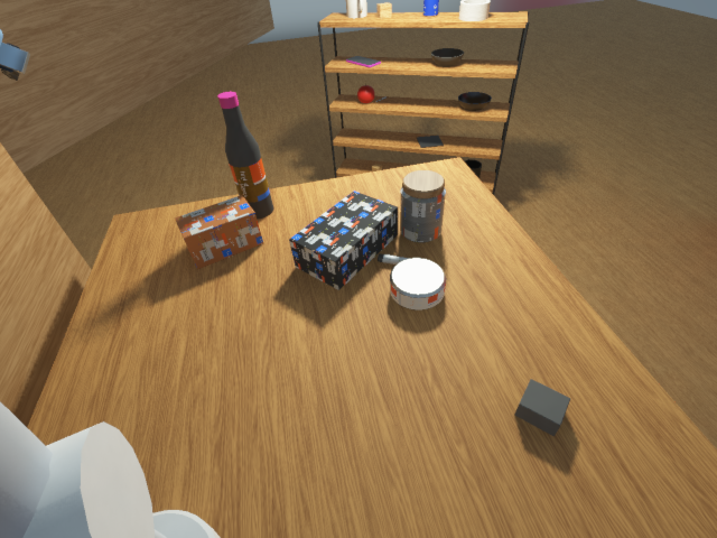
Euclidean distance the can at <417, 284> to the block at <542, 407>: 9.0 inches
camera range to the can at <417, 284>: 23.0 inches
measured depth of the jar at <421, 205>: 25.5 inches
